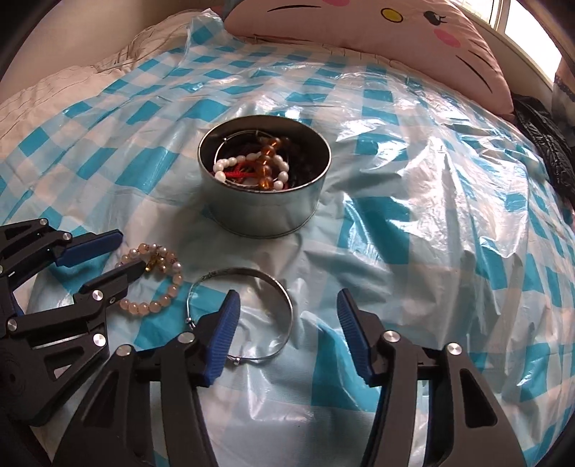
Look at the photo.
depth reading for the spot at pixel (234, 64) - 40.6 centimeters
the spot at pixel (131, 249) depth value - 13.4 centimeters
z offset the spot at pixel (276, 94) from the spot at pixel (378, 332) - 19.2 centimeters
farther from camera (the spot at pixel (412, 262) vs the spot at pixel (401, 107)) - The spot at pixel (401, 107)
